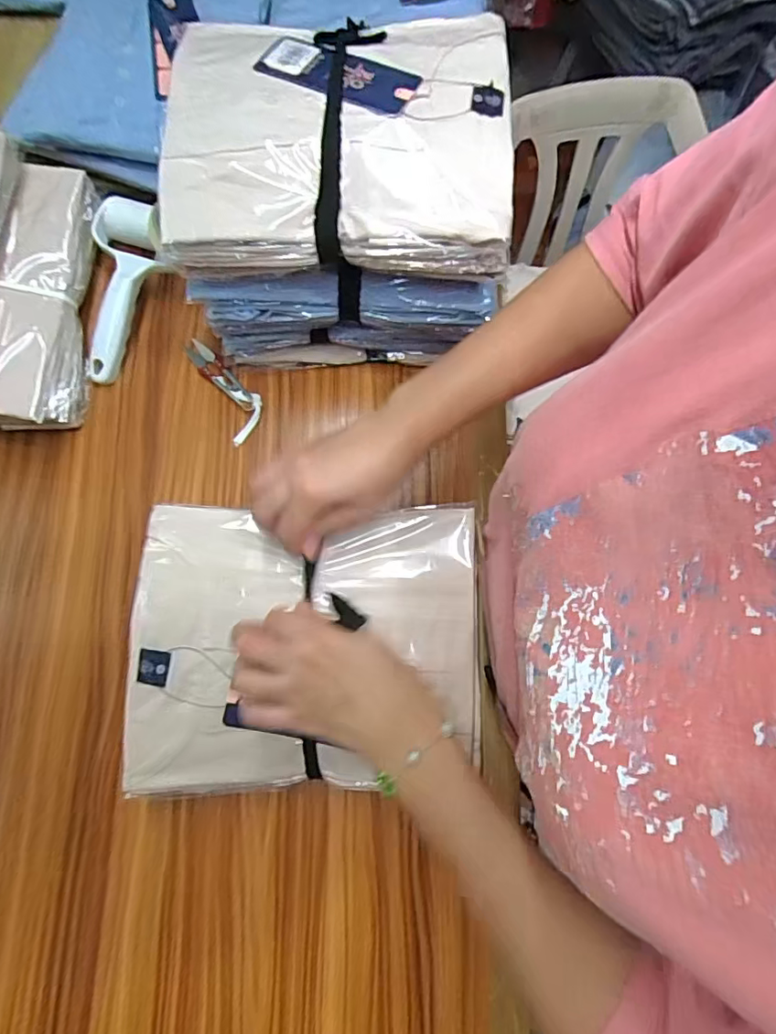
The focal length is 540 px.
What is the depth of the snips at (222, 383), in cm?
53.6
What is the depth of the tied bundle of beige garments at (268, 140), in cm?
41.1
